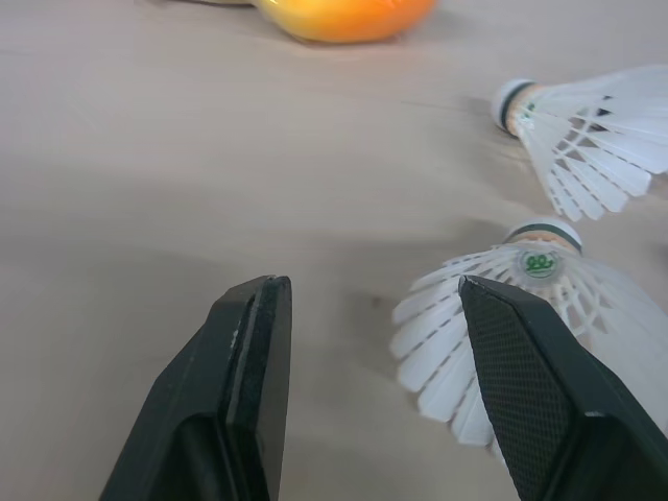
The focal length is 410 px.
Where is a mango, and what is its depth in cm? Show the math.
Pixel: (344, 16)
Edge pixels: (270, 21), (420, 21)
Size in pixels = 420 - 270 = 150 px
Actual size ~ 9.8 cm
Distance = focal length * actual size / size in pixels = 410 * 9.8 / 150 = 26.8 cm
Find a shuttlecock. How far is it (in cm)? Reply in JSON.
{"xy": [436, 339], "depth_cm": 12.3}
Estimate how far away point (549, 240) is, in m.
0.136
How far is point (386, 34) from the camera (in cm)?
26.3
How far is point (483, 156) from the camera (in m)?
0.185
